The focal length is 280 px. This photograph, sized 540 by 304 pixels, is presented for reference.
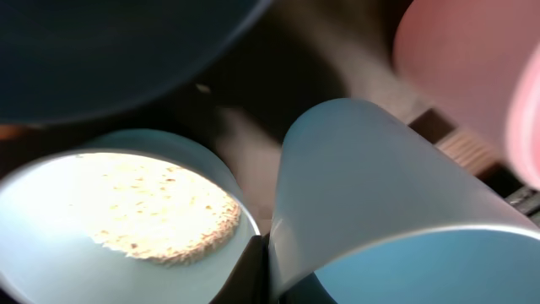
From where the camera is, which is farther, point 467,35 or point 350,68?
point 350,68

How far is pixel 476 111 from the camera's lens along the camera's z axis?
0.084m

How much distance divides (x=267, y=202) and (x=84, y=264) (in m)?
0.109

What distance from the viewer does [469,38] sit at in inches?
3.28

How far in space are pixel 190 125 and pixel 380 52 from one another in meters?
0.104

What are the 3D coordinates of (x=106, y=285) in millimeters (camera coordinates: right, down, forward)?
(-94, 76, 154)

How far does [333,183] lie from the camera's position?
0.077 m

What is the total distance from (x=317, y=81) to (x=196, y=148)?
70mm

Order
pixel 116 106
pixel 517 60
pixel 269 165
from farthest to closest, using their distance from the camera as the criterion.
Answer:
pixel 269 165
pixel 116 106
pixel 517 60

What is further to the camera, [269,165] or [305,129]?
[269,165]

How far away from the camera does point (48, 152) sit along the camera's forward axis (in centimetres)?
14.1

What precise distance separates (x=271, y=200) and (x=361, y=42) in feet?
0.336

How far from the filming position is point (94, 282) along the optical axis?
5.96 inches

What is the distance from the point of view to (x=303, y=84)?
13.9 centimetres

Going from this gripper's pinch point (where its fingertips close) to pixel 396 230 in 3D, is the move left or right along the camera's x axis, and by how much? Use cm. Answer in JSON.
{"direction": "right", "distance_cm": 2.6}

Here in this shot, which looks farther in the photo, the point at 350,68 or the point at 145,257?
the point at 145,257

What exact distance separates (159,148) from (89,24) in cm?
5.8

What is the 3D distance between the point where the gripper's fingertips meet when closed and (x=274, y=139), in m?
0.070

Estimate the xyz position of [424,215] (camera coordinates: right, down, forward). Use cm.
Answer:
(3.2, 1.3, 5.7)

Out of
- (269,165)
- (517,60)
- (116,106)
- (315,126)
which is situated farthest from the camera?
(269,165)

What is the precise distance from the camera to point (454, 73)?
91mm

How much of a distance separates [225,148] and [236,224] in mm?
47

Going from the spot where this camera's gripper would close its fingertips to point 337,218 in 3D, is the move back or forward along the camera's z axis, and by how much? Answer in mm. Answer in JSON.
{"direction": "back", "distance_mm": 30}

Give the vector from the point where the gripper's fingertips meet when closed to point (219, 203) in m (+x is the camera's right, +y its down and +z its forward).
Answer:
(-0.029, -0.005, 0.060)

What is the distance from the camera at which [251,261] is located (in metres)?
0.073

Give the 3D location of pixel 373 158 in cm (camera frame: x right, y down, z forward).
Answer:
(3.0, 0.2, 8.0)

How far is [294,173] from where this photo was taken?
9.7 cm
